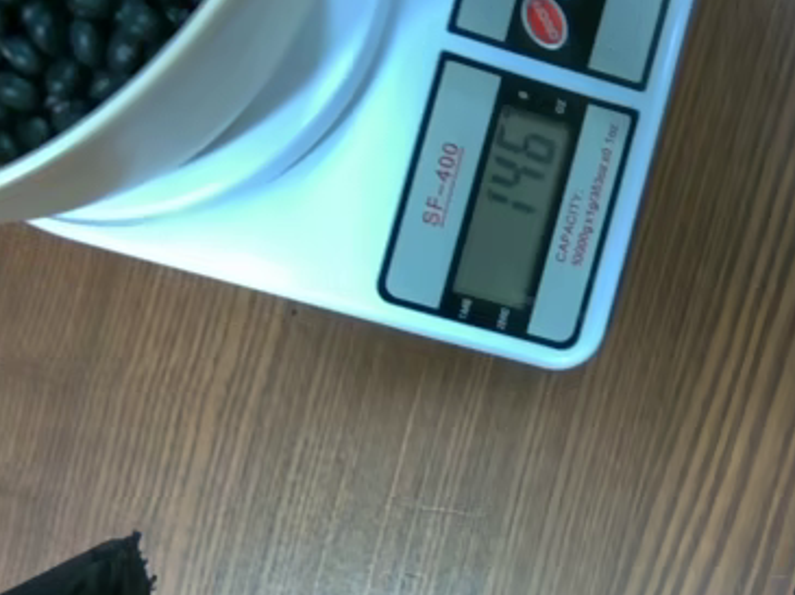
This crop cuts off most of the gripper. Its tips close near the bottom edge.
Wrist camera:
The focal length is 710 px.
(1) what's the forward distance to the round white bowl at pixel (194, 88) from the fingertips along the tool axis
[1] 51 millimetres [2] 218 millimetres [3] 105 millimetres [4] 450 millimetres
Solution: 1
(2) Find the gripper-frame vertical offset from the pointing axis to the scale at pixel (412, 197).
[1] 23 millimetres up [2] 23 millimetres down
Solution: 1
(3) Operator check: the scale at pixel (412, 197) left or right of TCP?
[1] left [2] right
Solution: 1
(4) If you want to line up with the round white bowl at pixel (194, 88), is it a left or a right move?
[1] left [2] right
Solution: 1
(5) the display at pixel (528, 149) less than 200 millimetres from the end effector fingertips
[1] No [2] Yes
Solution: 2
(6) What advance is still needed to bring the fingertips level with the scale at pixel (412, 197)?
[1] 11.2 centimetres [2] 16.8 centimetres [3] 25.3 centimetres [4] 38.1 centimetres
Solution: 1
